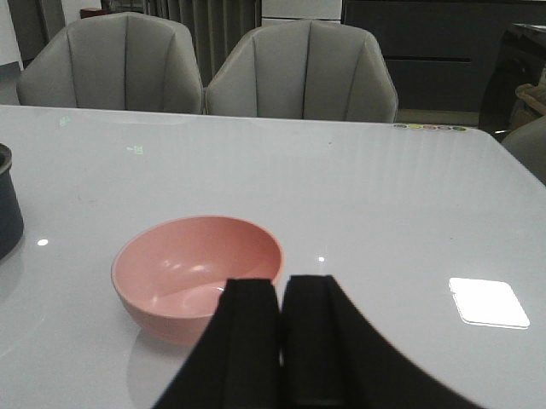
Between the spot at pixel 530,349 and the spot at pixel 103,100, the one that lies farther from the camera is the spot at pixel 103,100.
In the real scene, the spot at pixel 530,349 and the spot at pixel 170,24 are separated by 111.2 centimeters, point to point.
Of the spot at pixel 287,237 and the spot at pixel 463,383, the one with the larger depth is the spot at pixel 287,237.
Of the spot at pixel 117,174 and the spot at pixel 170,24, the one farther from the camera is the spot at pixel 170,24.
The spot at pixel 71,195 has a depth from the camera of 55.2 centimeters.
